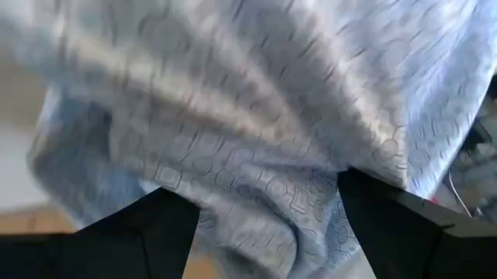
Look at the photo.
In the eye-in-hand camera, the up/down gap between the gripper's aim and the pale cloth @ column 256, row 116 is 4 cm up.
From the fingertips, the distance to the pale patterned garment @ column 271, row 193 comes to 2 cm.
